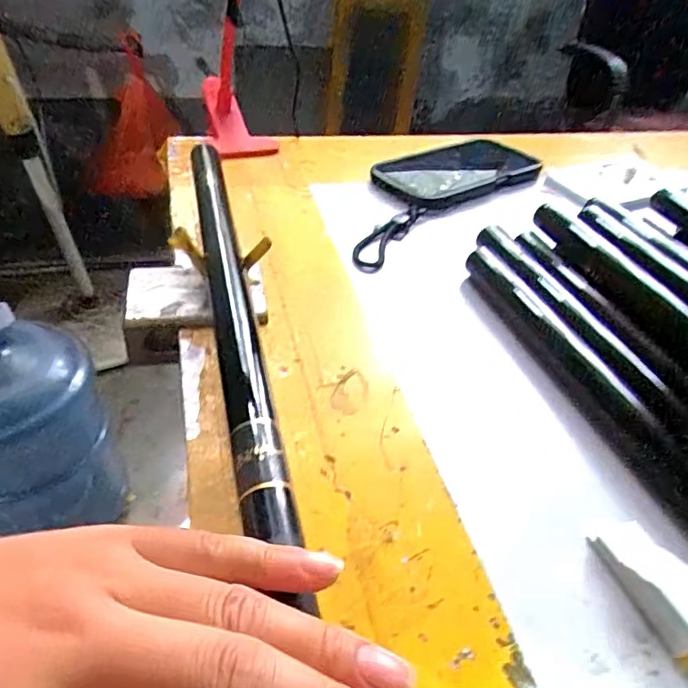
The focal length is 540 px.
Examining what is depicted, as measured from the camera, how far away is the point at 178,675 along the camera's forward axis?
4.98 inches

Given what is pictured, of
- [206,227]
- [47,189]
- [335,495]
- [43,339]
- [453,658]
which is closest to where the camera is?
[453,658]

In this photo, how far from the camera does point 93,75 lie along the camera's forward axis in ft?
3.94

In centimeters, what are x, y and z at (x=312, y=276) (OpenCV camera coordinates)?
(-2.1, -4.5, 36.0)

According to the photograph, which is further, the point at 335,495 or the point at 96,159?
the point at 96,159

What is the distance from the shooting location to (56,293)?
4.440 feet

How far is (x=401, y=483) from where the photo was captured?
24.8cm

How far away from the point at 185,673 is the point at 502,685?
0.389 feet

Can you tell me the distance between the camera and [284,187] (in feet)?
1.52

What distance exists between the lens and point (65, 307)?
1337 mm

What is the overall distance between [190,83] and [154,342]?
1273 mm

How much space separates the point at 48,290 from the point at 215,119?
102.6cm

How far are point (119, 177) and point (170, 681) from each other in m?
1.35

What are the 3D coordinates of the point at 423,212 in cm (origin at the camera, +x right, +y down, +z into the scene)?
(6.4, -10.5, 43.3)

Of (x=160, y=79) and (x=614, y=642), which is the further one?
(x=160, y=79)

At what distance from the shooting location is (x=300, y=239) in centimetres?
39.9

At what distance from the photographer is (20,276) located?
4.561 feet

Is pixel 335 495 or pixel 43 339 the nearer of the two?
pixel 335 495

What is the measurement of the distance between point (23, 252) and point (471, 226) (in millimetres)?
1301

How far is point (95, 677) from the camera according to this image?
0.13 meters

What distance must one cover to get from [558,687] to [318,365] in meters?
0.18

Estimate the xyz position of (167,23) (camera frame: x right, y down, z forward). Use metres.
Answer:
(-0.438, -0.799, 1.352)

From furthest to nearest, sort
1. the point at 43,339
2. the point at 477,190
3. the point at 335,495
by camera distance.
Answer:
1. the point at 43,339
2. the point at 477,190
3. the point at 335,495
